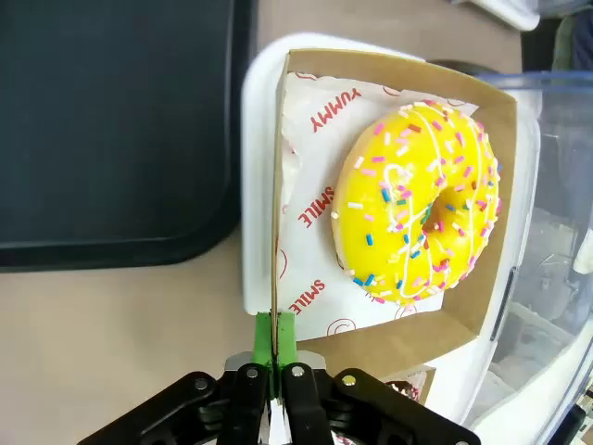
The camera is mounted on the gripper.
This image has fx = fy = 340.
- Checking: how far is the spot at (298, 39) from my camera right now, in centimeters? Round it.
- About 18 centimeters from the camera.
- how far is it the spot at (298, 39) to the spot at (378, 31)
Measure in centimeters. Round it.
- 8 centimeters or so.
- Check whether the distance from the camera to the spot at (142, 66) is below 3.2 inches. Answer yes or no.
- No
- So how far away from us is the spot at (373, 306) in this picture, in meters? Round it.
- I'd say 0.17 meters.
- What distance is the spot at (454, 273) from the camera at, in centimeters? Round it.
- Around 14 centimeters.
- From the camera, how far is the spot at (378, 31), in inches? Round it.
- Approximately 9 inches.
